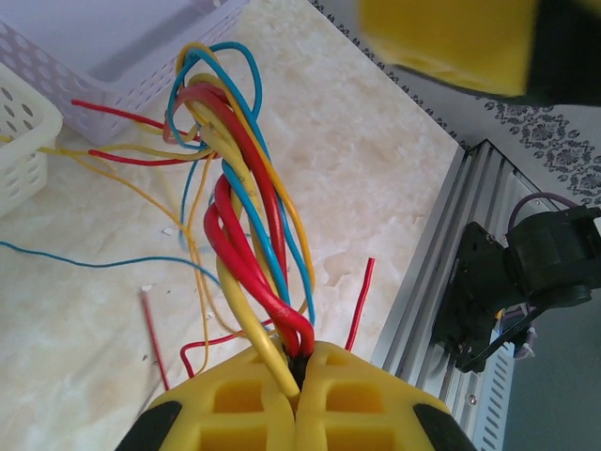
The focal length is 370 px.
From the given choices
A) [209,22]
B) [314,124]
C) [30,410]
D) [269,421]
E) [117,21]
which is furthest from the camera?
[314,124]

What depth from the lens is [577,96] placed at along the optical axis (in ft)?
0.374

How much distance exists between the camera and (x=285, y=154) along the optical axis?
40.5cm

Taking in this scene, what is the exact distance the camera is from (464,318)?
0.415m

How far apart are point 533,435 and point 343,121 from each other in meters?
0.424

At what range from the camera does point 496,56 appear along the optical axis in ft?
0.326

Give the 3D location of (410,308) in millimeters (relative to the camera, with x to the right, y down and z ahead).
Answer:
(126, 86, 397)

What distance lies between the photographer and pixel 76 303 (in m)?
0.255

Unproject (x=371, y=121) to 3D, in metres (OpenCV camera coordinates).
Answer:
(0.106, -0.146, 0.505)

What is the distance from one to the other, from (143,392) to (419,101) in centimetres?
61.8

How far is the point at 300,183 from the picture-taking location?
398 mm

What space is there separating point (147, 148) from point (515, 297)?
1.304ft

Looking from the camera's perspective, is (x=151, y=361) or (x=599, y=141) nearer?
(x=151, y=361)

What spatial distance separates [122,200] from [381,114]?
37.5 centimetres

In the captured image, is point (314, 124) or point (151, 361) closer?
point (151, 361)

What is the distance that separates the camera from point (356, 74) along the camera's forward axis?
538mm

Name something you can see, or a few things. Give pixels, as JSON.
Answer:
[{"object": "cables", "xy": [253, 218]}]

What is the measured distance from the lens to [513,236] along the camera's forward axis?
1.224ft
